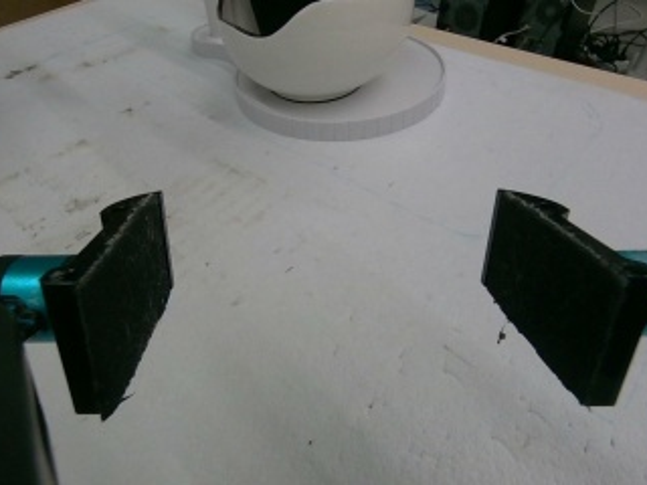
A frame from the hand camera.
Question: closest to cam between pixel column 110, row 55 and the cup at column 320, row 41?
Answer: the cup at column 320, row 41

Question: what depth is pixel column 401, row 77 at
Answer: 33.7 cm

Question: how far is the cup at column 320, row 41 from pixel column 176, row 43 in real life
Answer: 24.7 cm

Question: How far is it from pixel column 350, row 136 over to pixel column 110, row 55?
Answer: 28.8 cm

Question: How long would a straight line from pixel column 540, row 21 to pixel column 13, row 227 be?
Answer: 164.8 cm

